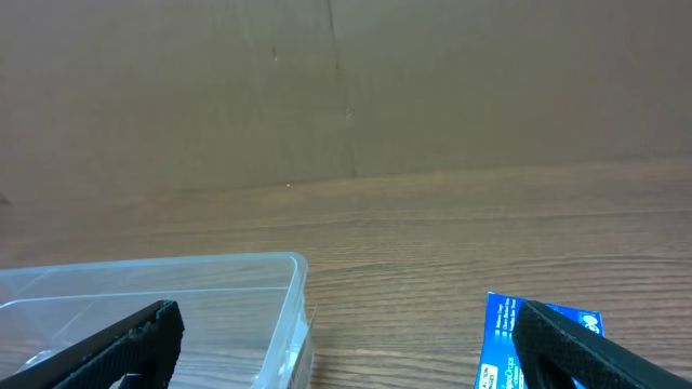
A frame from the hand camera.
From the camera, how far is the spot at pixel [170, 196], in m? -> 0.709 m.
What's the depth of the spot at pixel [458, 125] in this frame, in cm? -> 57.2 cm.
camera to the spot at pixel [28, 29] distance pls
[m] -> 0.599 m.
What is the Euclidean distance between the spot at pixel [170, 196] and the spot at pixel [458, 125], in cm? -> 56.9 cm.
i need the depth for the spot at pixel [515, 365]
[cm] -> 24.0 cm.
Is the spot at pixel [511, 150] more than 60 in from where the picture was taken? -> Nope.
